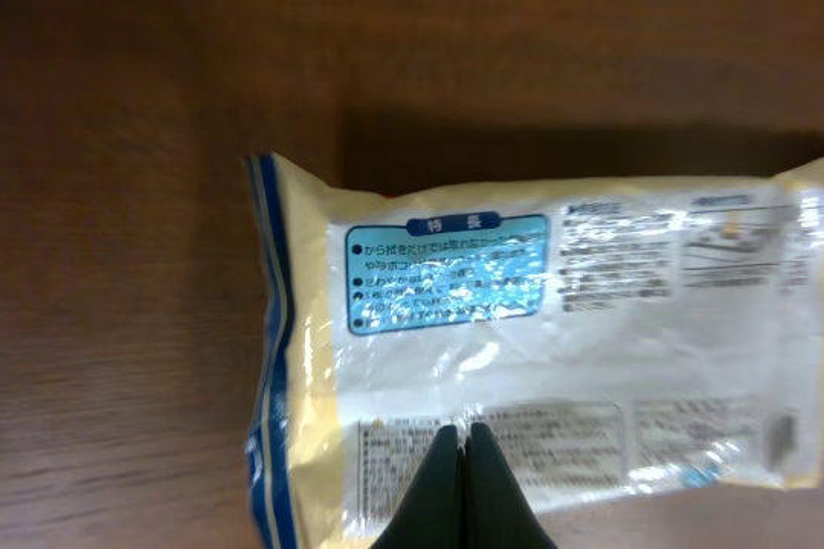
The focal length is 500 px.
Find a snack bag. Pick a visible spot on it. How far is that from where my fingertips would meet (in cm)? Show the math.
Where the fingertips would meet: at (463, 451), depth: about 9.5 cm
Snack bag: at (608, 314), depth: about 15.8 cm
Ahead = object depth - fingertip depth = 15.8 - 9.5 = 6.3 cm
Right of the fingertips: about 4.5 cm
Down from the fingertips: about -2.1 cm
Straight-line distance = sqrt(ahead^2 + right^2 + down^2) = sqrt(6.3^2 + 4.5^2 + (-2.1)^2) = 8.0 cm
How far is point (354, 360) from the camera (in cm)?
14.5
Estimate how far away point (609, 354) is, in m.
0.160
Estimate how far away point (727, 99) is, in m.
0.183
